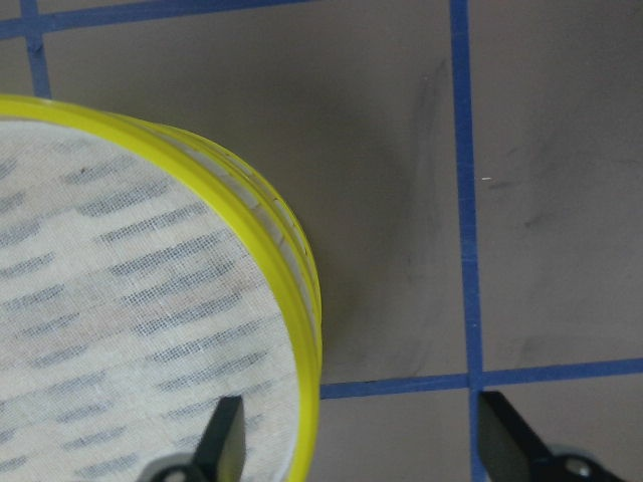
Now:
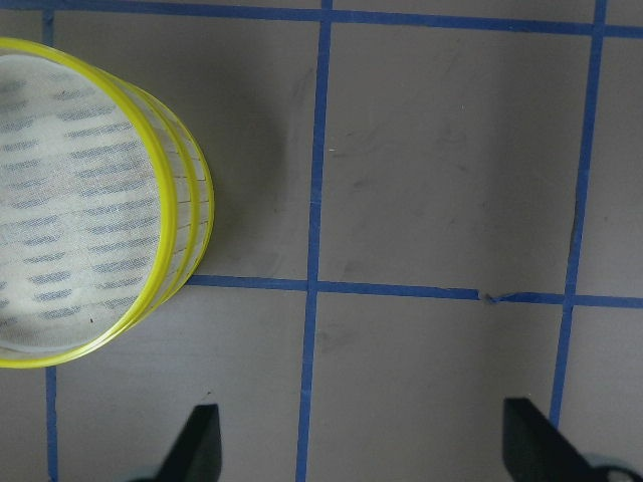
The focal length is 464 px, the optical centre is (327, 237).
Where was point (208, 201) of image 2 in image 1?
[317, 286]
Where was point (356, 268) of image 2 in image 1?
[538, 346]
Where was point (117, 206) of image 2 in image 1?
[199, 343]
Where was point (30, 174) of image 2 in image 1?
[50, 311]
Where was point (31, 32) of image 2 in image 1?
[13, 71]
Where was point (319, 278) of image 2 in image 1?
[486, 367]
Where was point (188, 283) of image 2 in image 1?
hidden
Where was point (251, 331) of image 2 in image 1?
[395, 454]
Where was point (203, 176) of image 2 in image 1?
[304, 249]
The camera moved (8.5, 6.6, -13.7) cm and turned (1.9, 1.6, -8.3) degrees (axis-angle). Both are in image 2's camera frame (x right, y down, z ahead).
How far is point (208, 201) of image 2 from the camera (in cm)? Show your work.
Match in image 1: (317, 286)
Lens distortion: small
Without the rotation = (317, 286) rotated by (-1.9, -1.6, 8.3) degrees = (296, 299)
Disparity in y = 299 − 201 = 98 px
Pixels from centre = 299 − 237 = 62 px
Depth = (focal length × move down − pixels from centre × move ahead) / disparity = (464 × 6.6 − 62 × (-13.7)) / 98 = (3062.4 − (-849.4)) / 98 = 3911.8 / 98 = 39.9 cm
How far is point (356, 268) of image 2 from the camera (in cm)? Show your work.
Match in image 1: (538, 346)
Lens distortion: small
Without the rotation = (538, 346) rotated by (-1.9, -1.6, 8.3) degrees = (506, 389)
Disparity in x = 506 − 356 = 150 px
Pixels from centre = 506 − 327 = 179 px
Depth = (focal length × move right − pixels from centre × move ahead) / disparity = (464 × 8.5 − 179 × (-13.7)) / 150 = (3944 − (-2452.3)) / 150 = 6396.3 / 150 = 42.6 cm
